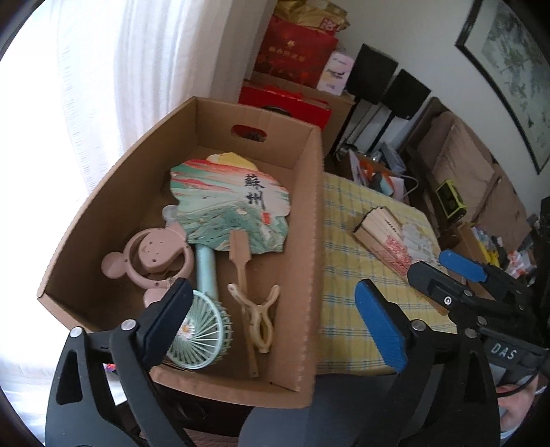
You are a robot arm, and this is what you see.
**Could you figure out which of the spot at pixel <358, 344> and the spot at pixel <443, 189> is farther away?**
My answer is the spot at pixel <443, 189>.

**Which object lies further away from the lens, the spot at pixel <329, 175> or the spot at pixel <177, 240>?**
The spot at pixel <329, 175> is further.

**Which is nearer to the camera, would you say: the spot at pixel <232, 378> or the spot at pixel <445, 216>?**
The nearer one is the spot at pixel <232, 378>.

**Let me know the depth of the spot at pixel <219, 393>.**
0.100 m from the camera.

